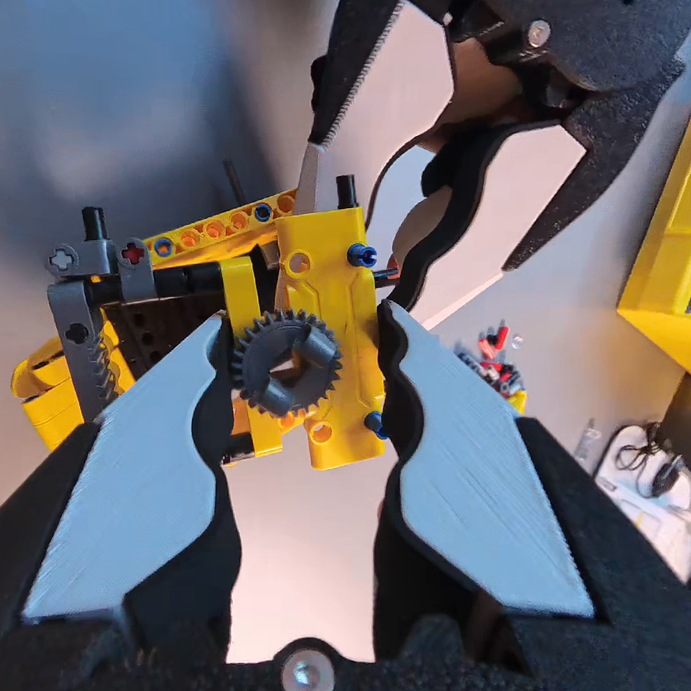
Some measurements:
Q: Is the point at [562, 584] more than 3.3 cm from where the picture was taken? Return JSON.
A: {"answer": true}
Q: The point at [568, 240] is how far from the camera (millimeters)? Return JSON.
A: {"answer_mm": 362}
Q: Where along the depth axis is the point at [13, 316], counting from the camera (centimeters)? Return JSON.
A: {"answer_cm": 18.6}
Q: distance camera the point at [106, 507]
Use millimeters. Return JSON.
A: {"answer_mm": 72}
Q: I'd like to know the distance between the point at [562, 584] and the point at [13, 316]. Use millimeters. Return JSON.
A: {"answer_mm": 205}
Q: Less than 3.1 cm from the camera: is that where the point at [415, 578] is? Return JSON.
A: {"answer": false}
